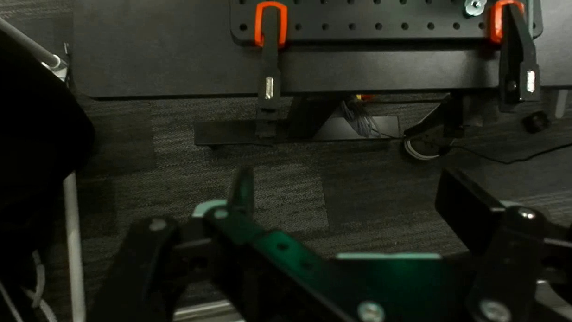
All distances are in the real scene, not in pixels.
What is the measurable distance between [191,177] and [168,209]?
0.127 meters

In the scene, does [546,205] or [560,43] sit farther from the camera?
[546,205]

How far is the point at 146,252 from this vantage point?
0.306ft

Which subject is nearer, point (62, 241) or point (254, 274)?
point (254, 274)

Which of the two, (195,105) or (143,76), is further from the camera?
(195,105)

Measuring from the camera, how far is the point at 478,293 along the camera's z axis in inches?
2.81

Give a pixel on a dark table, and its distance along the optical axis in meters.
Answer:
(173, 52), 0.361 meters

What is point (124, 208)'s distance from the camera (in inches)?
43.15

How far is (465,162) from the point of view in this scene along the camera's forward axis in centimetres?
121.7

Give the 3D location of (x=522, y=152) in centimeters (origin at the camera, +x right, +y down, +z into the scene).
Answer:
(85.7, -2.9, 123.6)

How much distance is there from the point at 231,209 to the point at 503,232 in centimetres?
8.5

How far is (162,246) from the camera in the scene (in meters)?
0.096

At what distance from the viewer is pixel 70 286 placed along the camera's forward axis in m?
1.058

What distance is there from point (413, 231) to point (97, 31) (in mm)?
1067

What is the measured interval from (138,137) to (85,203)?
0.268 m

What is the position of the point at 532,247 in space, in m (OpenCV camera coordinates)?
(0.066, 0.023, 0.091)

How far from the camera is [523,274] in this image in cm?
8.0

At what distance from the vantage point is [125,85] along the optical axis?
35.4cm
